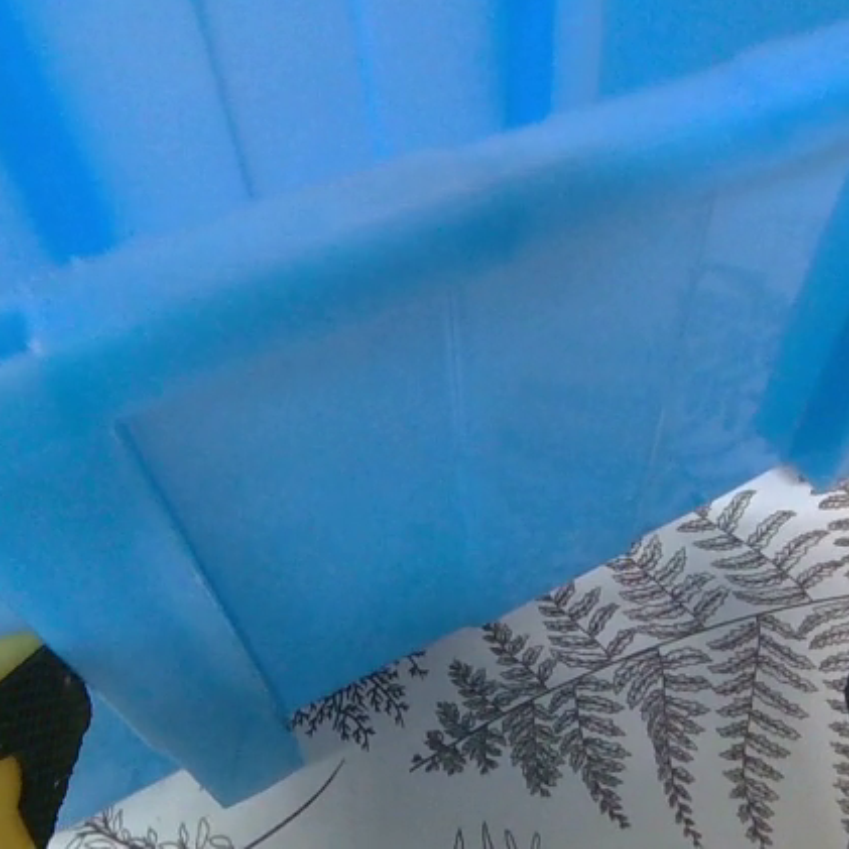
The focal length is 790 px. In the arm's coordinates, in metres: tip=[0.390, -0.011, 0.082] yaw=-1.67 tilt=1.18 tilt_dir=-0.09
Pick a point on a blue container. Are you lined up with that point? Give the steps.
Blue container: pixel (313, 259)
Going straight down, the gripper lands at: (477, 811)
Error right in the image ≈ -0.011 m
Error up in the image ≈ 0.014 m
Image right, in the arm's axes = (cos(yaw), sin(yaw)) = (cos(-1.67), sin(-1.67)) = (-0.099, -0.995)
Image up, in the arm's axes = (-sin(yaw), cos(yaw)) = (0.995, -0.099)
Move = error right × image right + error up × image up = -0.011 × (-0.099, -0.995) + 0.014 × (0.995, -0.099) = (0.015, 0.010) m
Target = tip + move = (0.390, -0.011) + (0.015, 0.010) = (0.405, -0.001) m
Distance to move = √(0.015² + 0.010²) = 0.018 m
Lined up (within 0.02 m)? 0.018 < 0.02, so yes
